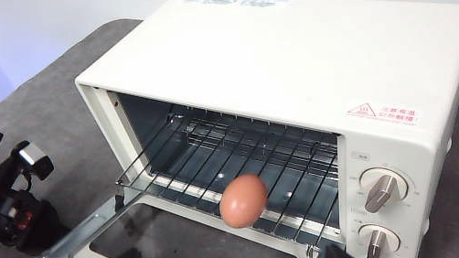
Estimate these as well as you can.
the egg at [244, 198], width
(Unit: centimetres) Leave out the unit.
4.2
